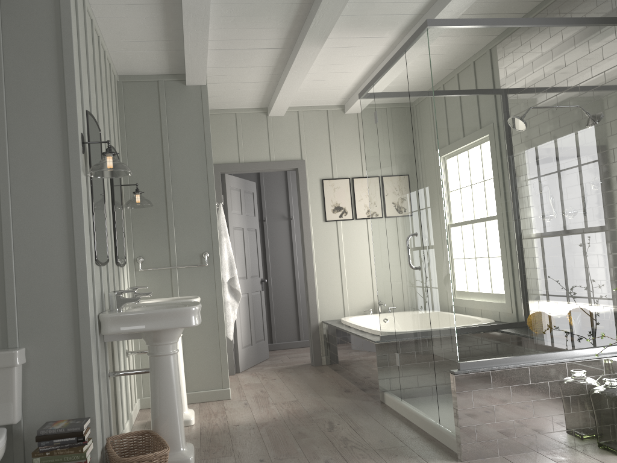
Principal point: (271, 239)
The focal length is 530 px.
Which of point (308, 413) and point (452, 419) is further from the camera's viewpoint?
point (308, 413)

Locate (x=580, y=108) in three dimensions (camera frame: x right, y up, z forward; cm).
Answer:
(175, 74, 302)

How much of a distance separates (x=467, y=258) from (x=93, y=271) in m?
2.00

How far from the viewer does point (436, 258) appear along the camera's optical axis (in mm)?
3002

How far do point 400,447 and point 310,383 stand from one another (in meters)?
1.85

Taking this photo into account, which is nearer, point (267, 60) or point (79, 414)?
point (79, 414)

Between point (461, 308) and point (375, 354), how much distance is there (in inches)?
51.1

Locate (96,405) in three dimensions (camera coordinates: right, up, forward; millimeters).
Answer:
(-872, -823, 2649)

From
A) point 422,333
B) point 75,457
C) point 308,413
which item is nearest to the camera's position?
point 75,457

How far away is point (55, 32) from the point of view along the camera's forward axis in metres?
2.73

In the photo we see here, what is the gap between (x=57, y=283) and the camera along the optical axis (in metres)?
2.65

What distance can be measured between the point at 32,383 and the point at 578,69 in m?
3.39

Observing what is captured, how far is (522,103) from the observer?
9.74 feet

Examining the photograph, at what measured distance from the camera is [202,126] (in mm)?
4580

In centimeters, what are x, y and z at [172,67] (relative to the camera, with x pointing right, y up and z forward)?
(-82, 142, 439)

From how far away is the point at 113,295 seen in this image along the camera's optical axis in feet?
10.1

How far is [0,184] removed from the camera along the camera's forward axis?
2.63 metres

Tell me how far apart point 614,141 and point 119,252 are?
3204 mm

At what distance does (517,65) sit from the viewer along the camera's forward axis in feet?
9.78

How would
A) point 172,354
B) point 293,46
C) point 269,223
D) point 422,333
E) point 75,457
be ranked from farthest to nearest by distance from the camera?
point 269,223 > point 293,46 > point 422,333 > point 172,354 > point 75,457

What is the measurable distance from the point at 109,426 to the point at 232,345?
101 inches

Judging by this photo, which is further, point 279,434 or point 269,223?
point 269,223

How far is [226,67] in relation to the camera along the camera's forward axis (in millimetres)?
4506
